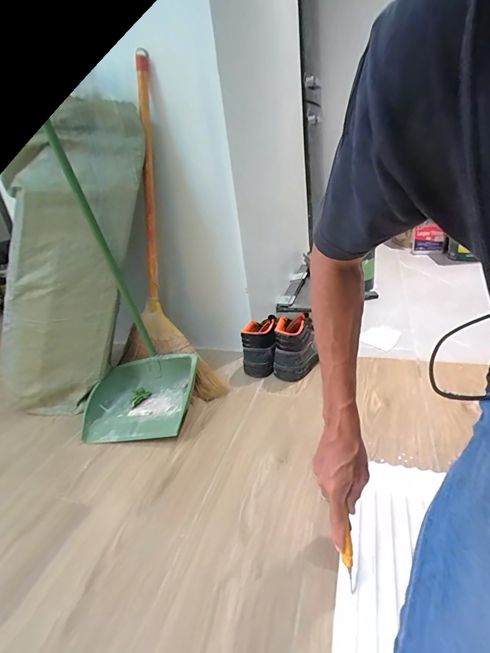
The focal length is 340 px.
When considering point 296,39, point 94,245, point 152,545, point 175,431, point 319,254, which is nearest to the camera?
point 319,254

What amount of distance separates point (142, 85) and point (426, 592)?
108.7cm

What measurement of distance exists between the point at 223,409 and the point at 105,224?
22.50 inches

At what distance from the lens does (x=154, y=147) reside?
89.8 centimetres

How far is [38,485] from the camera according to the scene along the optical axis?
713 millimetres

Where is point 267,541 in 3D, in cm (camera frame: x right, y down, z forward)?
(3.7, 35.7, 56.1)

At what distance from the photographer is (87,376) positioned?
97.0 cm

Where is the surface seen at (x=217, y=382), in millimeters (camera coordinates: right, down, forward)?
(-80, 161, 969)

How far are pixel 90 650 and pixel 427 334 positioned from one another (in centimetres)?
106.5

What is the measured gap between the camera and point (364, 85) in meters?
0.223

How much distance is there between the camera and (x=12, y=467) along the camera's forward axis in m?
0.771

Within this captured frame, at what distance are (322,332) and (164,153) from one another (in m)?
0.744

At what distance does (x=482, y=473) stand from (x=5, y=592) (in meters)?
0.691

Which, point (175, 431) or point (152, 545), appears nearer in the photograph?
point (152, 545)

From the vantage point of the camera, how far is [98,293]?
85.5 centimetres

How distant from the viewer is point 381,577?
473 millimetres

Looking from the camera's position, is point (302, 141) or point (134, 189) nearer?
point (134, 189)

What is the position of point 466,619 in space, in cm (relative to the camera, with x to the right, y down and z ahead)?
(13.2, 17.6, 20.2)

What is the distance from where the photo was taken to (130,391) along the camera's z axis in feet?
3.084

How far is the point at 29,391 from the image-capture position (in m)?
0.890

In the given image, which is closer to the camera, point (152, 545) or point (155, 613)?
point (155, 613)

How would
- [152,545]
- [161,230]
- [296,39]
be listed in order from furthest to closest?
1. [296,39]
2. [161,230]
3. [152,545]

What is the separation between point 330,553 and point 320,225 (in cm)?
50.1
